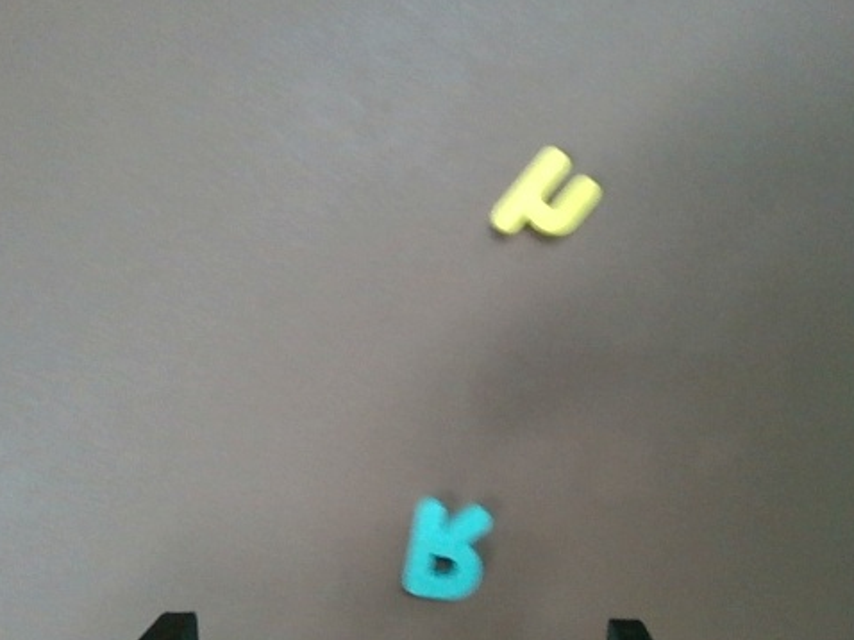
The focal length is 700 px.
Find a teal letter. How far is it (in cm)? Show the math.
Pixel: (443, 549)
Opposite edges: (437, 599), (453, 513)
Apparent span = √((453 − 437)² + (599 − 513)²) = 87 px
Real span ≈ 3.0 cm
Depth = focal length × real span ÷ apparent span = 700 × 3.0 ÷ 87 = 24.1 cm
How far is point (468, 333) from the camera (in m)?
0.243
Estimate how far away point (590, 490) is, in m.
0.253
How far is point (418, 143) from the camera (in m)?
0.236
